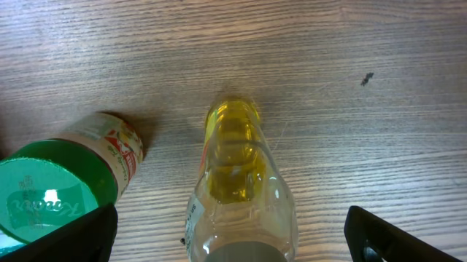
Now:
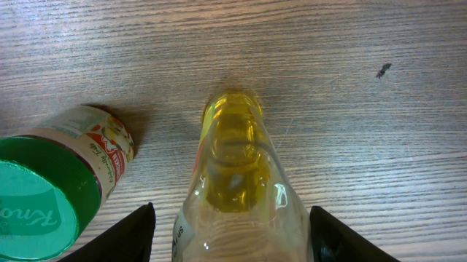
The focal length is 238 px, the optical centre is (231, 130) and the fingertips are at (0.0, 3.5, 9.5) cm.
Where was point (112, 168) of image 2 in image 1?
[126, 168]
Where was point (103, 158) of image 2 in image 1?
[119, 158]
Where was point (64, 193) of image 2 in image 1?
[89, 187]
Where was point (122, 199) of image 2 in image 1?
[131, 199]
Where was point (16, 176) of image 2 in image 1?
[49, 172]
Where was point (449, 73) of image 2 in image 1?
[425, 81]
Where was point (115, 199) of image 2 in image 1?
[126, 199]
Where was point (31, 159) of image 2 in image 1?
[63, 158]
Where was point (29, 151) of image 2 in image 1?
[60, 151]
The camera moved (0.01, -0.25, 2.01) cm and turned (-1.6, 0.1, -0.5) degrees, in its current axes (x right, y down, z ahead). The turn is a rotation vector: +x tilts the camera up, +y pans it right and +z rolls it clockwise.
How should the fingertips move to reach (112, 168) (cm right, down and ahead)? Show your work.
Match in image 1: (126, 168)
Lens distortion: small
Corrected for the turn = (126, 168) rotated by (1.6, -0.1, 0.5) degrees = (126, 160)
Shift in x = 126 - 112 = 14 px
Pixels from centre = 126 - 231 = -105 px
Depth = (focal length * move right - pixels from centre * move ahead) / shift = (238 * 0.01 - (-105) * 2.01) / 14 = (2.38 - (-211.05)) / 14 = 213.43 / 14 = 15.2 cm
Right of the camera = (x - centre x) * depth / focal length = (112 - 231) * 15.2 / 238 = -7.6 cm
Down from the camera = (y - centre y) * depth / focal length = (168 - 130) * 15.2 / 238 = 2.4 cm
From the fingertips = (right, down, depth) - fingertips = (-7.6, 2.4, 15.2) - (0.0, 3.5, 9.5) = (-7.6, -1.1, 5.7) cm
Between the fingers? no
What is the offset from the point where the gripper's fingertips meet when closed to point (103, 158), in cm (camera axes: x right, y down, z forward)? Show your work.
Match in image 1: (119, 158)
Lens distortion: small
Corrected for the turn = (119, 158) rotated by (1.6, -0.1, 0.5) degrees = (119, 150)
Shift in x = 119 - 103 = 16 px
Pixels from centre = 119 - 231 = -112 px
Depth = (focal length * move right - pixels from centre * move ahead) / shift = (238 * 0.01 - (-112) * 2.01) / 16 = (2.38 - (-225.12)) / 16 = 227.5 / 16 = 14.2 cm
Right of the camera = (x - centre x) * depth / focal length = (103 - 231) * 14.2 / 238 = -7.6 cm
Down from the camera = (y - centre y) * depth / focal length = (158 - 130) * 14.2 / 238 = 1.7 cm
From the fingertips = (right, down, depth) - fingertips = (-7.6, 1.7, 14.2) - (0.0, 3.5, 9.5) = (-7.6, -1.8, 4.7) cm
Between the fingers? no
